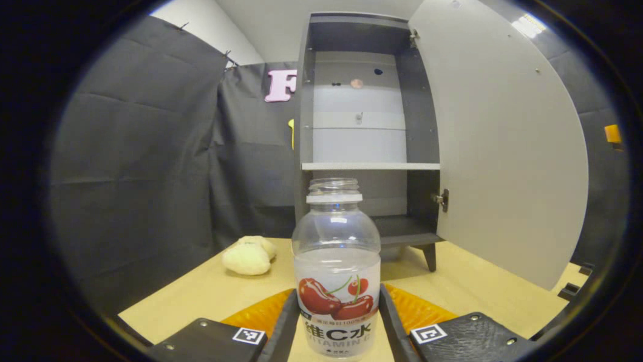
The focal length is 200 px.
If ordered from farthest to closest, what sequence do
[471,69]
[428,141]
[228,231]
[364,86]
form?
[228,231], [364,86], [428,141], [471,69]

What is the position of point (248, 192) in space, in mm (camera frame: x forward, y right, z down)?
(1152, -455, 80)

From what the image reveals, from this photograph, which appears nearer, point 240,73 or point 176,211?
point 176,211

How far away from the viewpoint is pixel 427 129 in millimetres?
544

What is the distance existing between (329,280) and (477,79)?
47.6 centimetres

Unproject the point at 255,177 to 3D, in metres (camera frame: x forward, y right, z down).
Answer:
(1.165, -0.413, -0.031)

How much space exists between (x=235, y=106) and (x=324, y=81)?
30.56 inches

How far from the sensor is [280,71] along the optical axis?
52.69 inches

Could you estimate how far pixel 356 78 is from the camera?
778mm

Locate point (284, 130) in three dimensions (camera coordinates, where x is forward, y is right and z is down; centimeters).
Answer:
(124.0, -24.8, -38.3)

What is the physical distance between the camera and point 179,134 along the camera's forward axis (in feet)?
2.924

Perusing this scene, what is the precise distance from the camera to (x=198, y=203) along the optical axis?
3.328ft

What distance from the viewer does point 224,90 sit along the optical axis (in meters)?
1.220

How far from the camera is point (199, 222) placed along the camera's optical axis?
3.249 feet

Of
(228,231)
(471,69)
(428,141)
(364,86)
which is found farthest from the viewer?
(228,231)

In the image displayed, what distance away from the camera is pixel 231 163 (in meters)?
1.145

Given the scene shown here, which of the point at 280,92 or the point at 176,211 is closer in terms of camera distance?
the point at 176,211

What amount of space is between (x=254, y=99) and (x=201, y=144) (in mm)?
519

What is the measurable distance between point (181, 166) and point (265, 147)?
552mm

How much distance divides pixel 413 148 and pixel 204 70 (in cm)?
147.9

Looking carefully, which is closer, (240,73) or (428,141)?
(428,141)

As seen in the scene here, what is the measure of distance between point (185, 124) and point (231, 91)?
1.671 feet

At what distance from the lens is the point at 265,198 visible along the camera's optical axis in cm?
116.8
